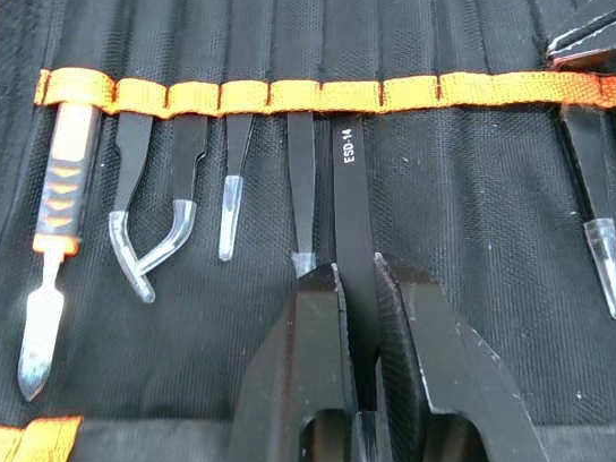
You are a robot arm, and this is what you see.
Let me check the distance from the orange strip seen at (296, 93) to the tweezer seen at (351, 202). Report lengths in meters. Format: JSON

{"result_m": 0.039}

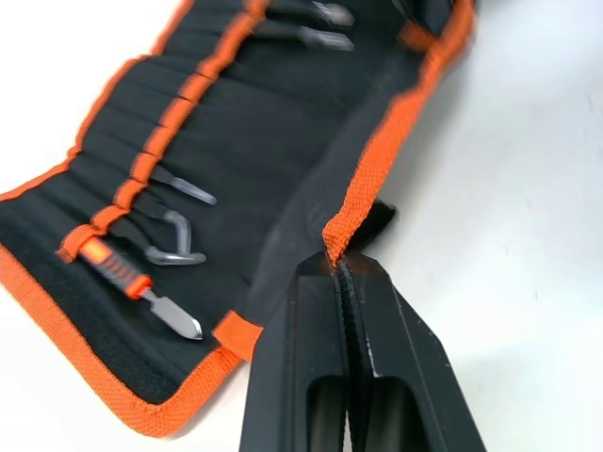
Let me check the distance from the orange handle seen at (104, 263) to the point at (301, 72). Report lengths in meters. Format: JSON

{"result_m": 0.125}

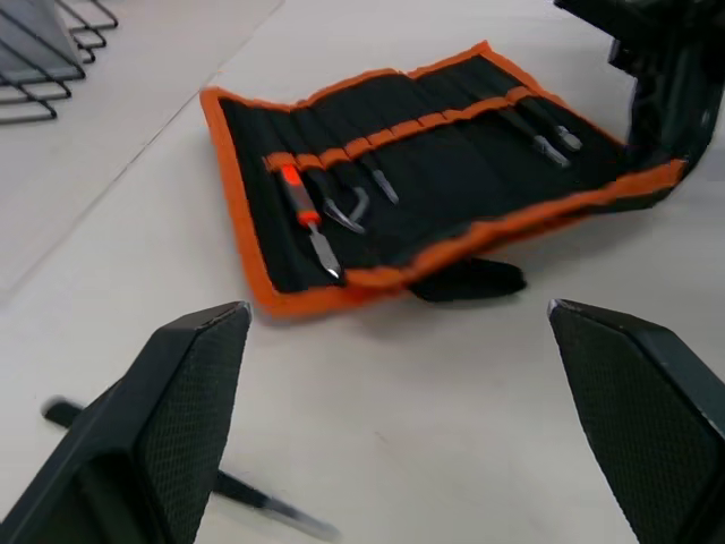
Let me check the distance from the orange handle seen at (296, 201) to the black strap seen at (465, 279). Report lengths in meters. Format: JSON

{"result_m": 0.090}

